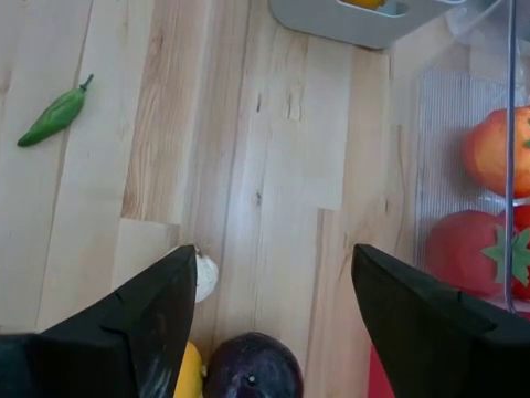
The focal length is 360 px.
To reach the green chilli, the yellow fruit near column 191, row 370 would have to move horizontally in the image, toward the left.
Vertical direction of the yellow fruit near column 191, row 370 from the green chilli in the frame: down
